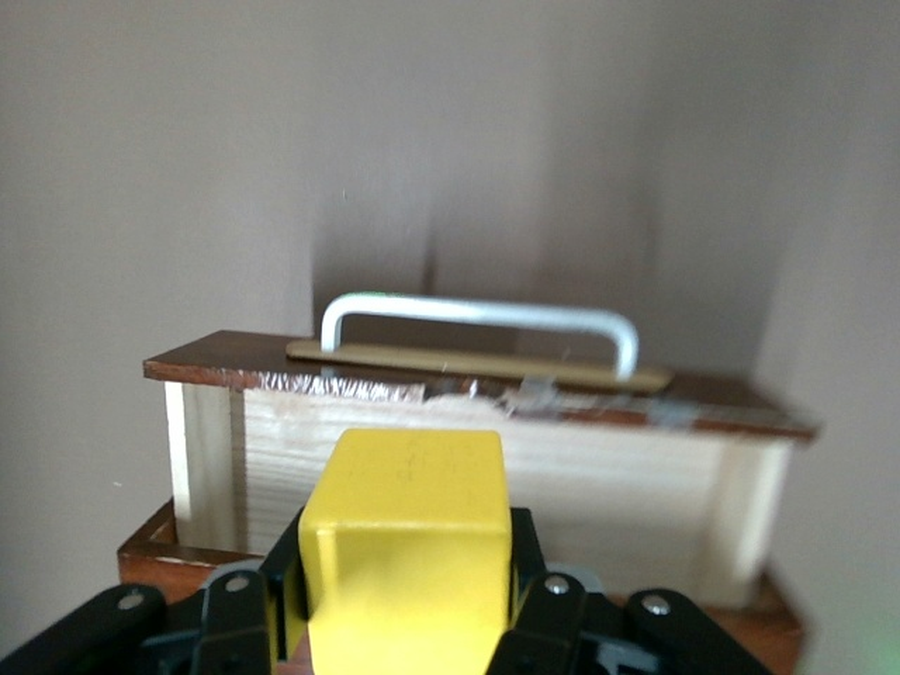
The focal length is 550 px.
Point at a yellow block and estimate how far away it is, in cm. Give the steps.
Pixel: (404, 523)
Opposite edges: (301, 552), (509, 552)
Apparent size = 509 - 301 = 208 px
Physical size ~ 4.9 cm
Distance = focal length * physical size / apparent size = 550 * 4.9 / 208 = 13.0 cm
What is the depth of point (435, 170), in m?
0.410
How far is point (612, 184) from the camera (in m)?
0.400
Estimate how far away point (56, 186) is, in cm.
44.3
